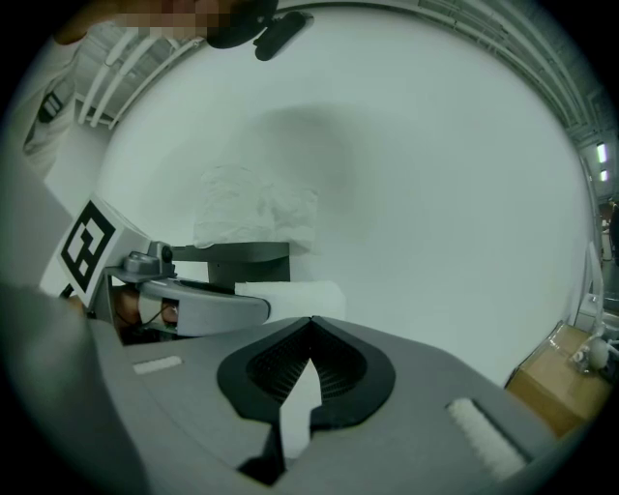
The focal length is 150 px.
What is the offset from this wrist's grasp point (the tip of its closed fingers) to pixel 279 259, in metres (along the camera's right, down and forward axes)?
(-0.043, -0.030, 0.117)

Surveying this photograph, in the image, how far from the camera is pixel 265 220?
19.6 cm

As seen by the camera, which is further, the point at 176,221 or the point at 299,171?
the point at 176,221

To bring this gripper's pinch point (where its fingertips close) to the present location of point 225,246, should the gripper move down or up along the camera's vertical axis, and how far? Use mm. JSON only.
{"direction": "up", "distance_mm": 52}

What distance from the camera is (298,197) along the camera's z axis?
0.218 metres

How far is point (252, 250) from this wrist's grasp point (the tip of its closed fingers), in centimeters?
7.5

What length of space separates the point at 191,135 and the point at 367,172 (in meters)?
0.413

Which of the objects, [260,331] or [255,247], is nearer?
[260,331]

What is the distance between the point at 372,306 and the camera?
20.9cm

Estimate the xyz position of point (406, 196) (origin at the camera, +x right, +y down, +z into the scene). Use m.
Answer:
(0.148, -0.075, 0.196)

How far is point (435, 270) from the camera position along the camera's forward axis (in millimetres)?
191

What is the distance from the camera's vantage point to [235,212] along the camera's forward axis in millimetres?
152

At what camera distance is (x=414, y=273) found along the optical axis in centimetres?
19.7

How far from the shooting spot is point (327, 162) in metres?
0.211

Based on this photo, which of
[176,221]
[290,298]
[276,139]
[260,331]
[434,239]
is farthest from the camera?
[176,221]

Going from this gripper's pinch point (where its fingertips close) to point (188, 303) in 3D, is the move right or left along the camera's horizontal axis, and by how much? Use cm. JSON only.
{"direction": "left", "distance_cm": 7.6}

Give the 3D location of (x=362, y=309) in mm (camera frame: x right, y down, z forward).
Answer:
(80, 102, 211)

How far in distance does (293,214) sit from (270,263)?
8.5 centimetres

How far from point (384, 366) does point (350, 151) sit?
0.258 metres

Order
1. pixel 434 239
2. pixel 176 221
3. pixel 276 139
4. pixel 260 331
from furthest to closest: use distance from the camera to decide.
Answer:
pixel 176 221
pixel 276 139
pixel 434 239
pixel 260 331

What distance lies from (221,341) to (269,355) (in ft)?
0.090

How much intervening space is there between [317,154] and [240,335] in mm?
249

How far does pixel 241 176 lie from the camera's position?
154 millimetres

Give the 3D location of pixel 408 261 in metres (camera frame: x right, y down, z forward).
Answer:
(0.149, 0.025, 0.198)

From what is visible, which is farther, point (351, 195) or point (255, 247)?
point (351, 195)

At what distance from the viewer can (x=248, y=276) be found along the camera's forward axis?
23.2 cm

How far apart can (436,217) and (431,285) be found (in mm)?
111
